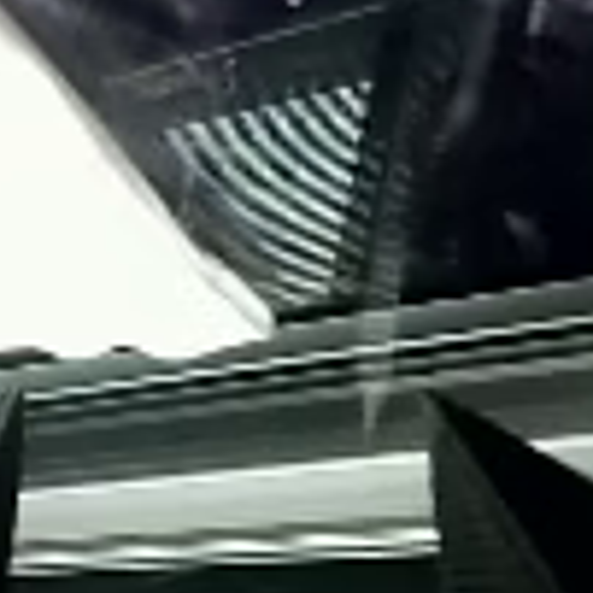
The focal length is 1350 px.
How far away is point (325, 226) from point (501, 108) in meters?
0.04

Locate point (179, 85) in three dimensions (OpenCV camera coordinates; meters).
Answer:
(-0.020, -0.037, 0.232)

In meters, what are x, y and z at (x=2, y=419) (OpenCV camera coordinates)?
(-0.033, 0.014, 0.152)

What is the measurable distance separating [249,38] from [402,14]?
0.03 meters

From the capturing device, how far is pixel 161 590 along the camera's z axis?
13.95 inches

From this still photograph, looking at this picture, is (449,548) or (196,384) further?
(196,384)

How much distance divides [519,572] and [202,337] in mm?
168

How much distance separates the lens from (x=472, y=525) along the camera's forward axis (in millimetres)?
146

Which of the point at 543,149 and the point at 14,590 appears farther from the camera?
the point at 14,590

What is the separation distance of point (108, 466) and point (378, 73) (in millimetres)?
148

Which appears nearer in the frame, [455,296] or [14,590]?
[455,296]

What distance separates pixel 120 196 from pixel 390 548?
111 mm

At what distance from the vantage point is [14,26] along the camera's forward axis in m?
0.23

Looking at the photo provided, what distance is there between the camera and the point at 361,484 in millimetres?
315

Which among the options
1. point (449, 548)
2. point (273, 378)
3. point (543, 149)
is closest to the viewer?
point (449, 548)

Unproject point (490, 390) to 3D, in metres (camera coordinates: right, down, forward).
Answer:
(0.040, 0.020, 0.287)

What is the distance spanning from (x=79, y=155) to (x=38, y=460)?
116mm

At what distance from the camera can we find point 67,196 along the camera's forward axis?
0.26 meters

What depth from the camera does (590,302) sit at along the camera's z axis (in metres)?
0.26

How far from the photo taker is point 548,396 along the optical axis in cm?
28.4

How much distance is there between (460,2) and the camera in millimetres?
208

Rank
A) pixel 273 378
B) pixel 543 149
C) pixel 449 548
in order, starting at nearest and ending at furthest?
pixel 449 548 < pixel 543 149 < pixel 273 378

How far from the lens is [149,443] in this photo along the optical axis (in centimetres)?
32.7
